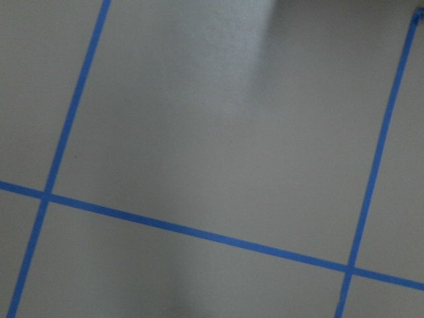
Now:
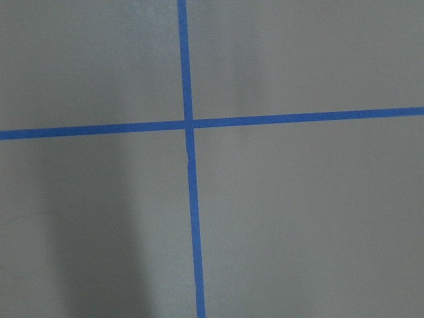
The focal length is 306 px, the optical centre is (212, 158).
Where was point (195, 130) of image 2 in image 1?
[353, 276]
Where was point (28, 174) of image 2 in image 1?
[206, 271]
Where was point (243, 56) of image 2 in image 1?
[410, 226]
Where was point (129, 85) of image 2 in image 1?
[312, 222]
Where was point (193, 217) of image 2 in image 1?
out of view
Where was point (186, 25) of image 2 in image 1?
[373, 187]
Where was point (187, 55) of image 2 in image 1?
[366, 212]
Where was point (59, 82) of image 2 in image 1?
[257, 203]
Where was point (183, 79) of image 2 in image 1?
[356, 231]
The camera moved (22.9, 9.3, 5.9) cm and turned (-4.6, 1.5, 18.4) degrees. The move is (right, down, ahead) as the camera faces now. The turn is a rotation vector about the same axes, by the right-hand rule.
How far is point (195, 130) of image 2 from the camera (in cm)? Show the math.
Match in image 1: (353, 276)
Lens distortion: small
Without the rotation = (353, 276) rotated by (4.6, -1.5, -18.4) degrees = (366, 201)
Shift in x = 366 - 195 = 171 px
Pixels from centre = 366 - 212 = 154 px
Depth = (focal length × move right - pixels from centre × move ahead) / shift = (306 × 22.9 - 154 × 5.9) / 171 = (7007.4 - 908.6) / 171 = 6098.8 / 171 = 35.7 cm
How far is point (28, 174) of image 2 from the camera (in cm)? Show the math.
Match in image 1: (206, 271)
Lens distortion: small
Without the rotation = (206, 271) rotated by (4.6, -1.5, -18.4) degrees = (230, 242)
Shift in x = 230 - 28 = 202 px
Pixels from centre = 230 - 212 = 18 px
Depth = (focal length × move right - pixels from centre × move ahead) / shift = (306 × 22.9 - 18 × 5.9) / 202 = (7007.4 - 106.2) / 202 = 6901.2 / 202 = 34.2 cm
